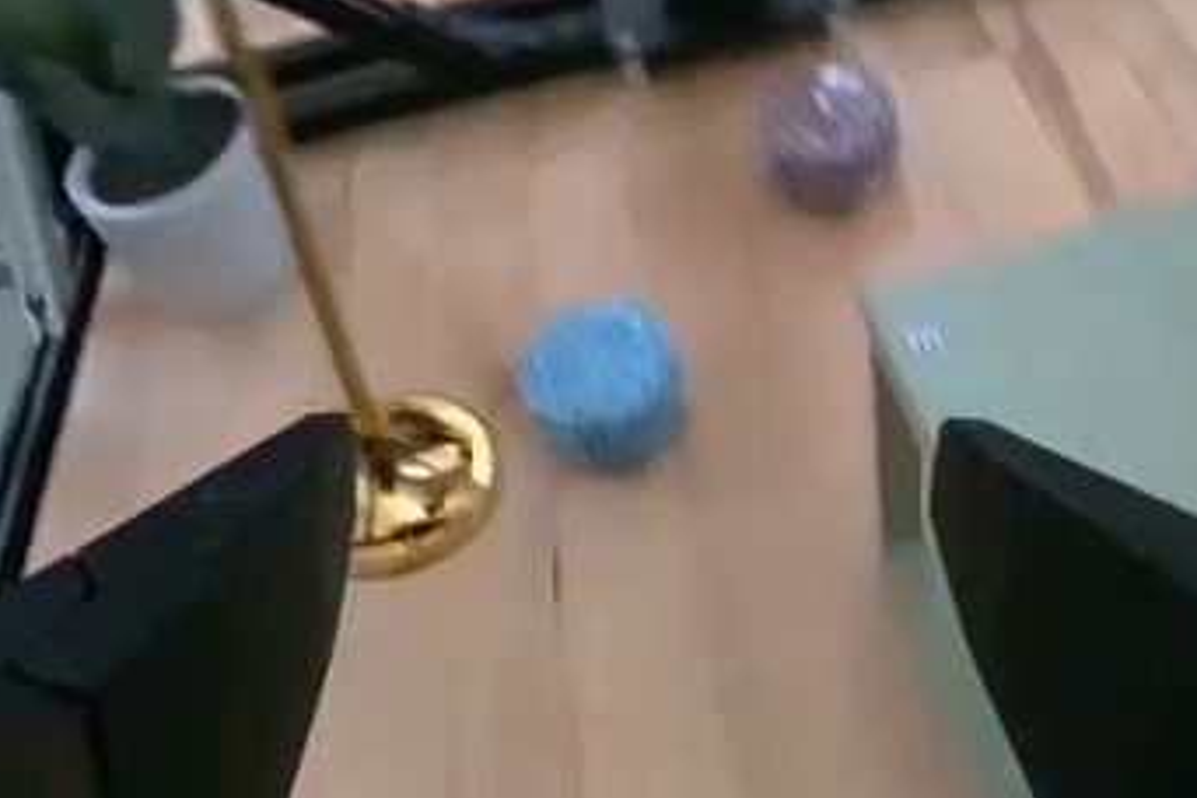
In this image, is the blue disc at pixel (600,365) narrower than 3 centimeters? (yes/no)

no

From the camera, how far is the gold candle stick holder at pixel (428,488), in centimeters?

45.8

